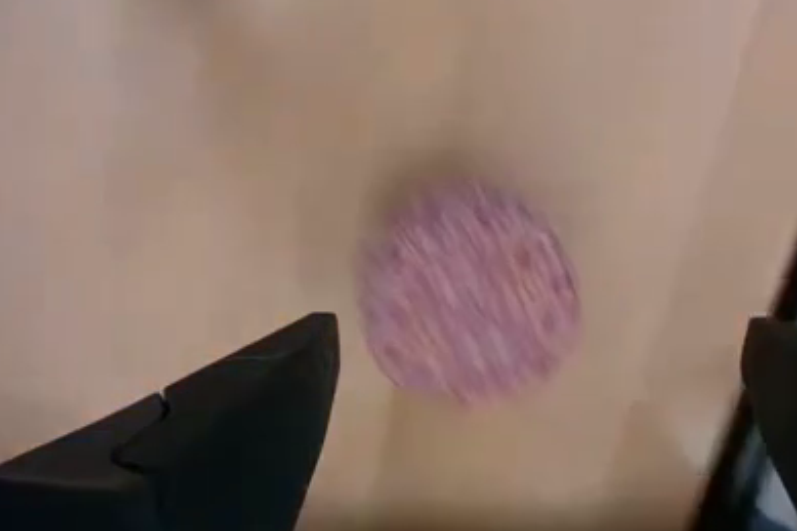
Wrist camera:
the pink candle @ 468,292 left-right relation to gripper: left
tool tip to the pink candle @ 468,292 along axis (mm): 70
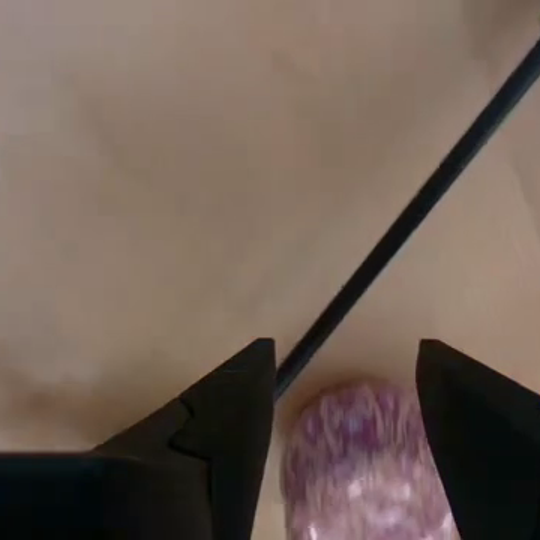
tool tip to the pink candle @ 356,465 along axis (mm): 21
